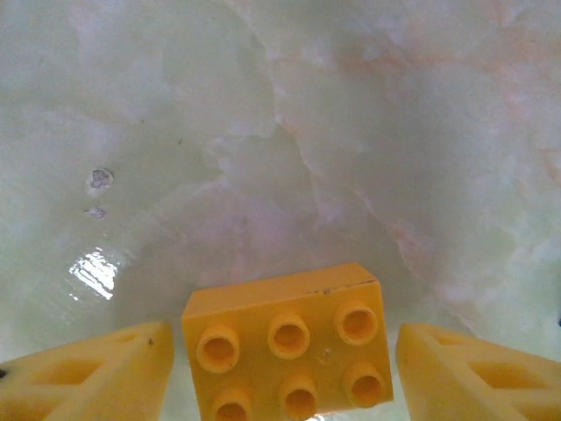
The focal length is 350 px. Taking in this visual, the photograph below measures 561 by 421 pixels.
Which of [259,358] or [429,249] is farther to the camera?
[429,249]

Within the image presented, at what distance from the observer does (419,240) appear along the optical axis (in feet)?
0.33

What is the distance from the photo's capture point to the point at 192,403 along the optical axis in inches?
3.97

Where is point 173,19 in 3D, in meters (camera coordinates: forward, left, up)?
(0.089, 0.028, 0.050)

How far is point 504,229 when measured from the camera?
0.10 meters

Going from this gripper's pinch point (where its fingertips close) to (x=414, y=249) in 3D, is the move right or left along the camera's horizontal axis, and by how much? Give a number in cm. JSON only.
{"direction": "right", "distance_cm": 3.9}

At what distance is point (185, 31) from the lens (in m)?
0.09

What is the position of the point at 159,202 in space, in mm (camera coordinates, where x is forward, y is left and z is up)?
(94, 33, 2)

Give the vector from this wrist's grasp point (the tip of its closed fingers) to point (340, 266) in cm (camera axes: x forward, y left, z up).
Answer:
(0.4, -1.6, 1.4)

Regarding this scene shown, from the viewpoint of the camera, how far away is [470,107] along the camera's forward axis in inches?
3.90

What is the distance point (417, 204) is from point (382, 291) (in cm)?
2.8

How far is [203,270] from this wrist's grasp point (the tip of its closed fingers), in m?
0.03

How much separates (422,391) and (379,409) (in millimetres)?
36

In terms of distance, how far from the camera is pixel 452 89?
98 millimetres

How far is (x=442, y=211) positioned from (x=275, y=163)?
5.1cm

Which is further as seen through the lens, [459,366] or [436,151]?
[436,151]

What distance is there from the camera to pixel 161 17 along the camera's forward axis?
0.292 ft

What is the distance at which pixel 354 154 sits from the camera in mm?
97

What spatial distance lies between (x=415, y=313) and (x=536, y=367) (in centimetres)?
3.9

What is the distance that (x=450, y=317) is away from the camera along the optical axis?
0.10 metres

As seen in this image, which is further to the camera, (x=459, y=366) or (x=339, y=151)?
(x=339, y=151)

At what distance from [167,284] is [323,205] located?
1.93 inches

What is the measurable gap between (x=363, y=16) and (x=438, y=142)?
4.1 cm

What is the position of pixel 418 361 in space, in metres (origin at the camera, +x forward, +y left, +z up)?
(0.080, -0.032, -0.036)
